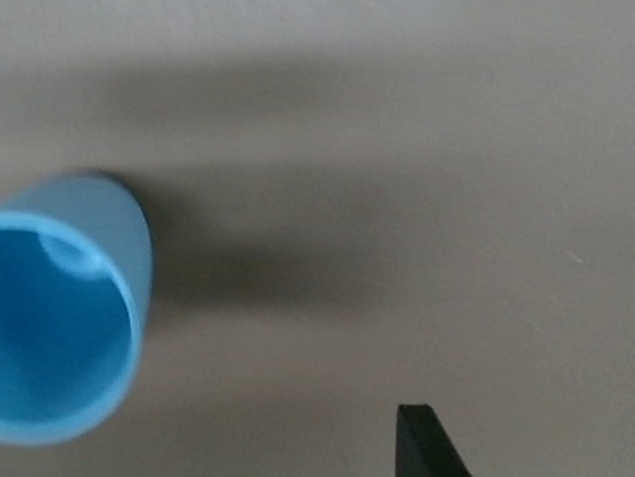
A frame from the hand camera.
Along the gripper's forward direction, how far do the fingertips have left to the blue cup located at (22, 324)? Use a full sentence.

Along where the gripper points, the separation between its tips and the blue cup located at (22, 324) is 12.4 centimetres.

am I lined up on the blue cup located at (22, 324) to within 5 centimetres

No

